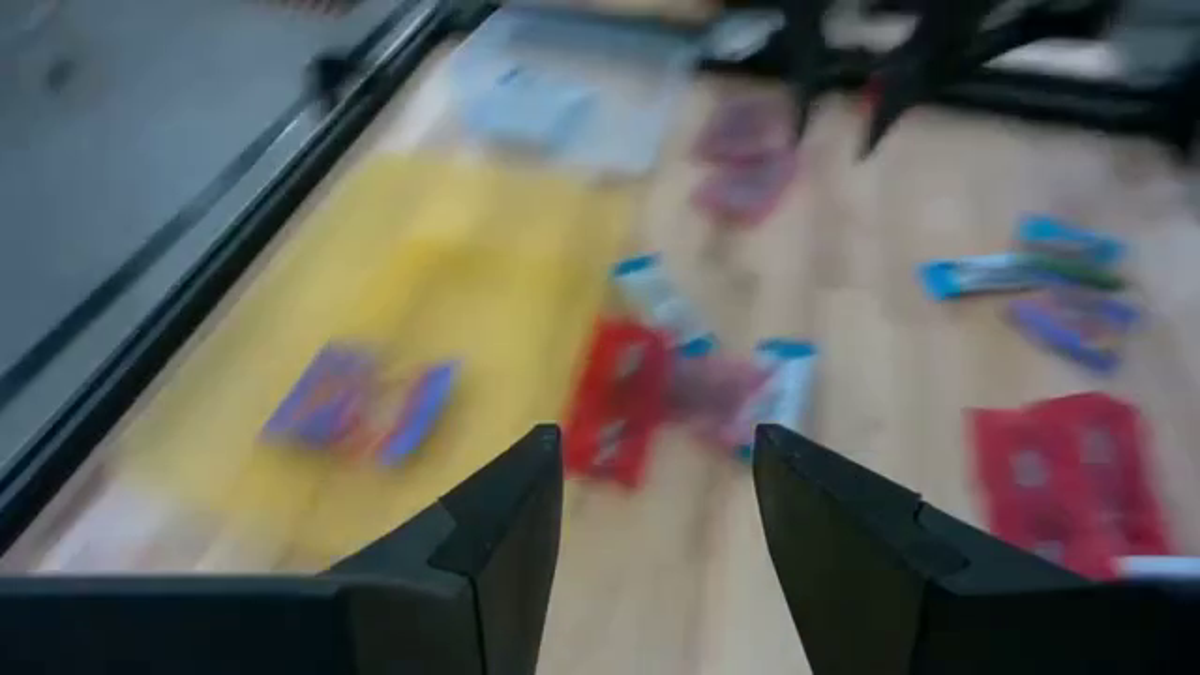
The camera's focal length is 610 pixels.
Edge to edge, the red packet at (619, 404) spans 52 millimeters.
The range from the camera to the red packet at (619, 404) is 359 millimeters.
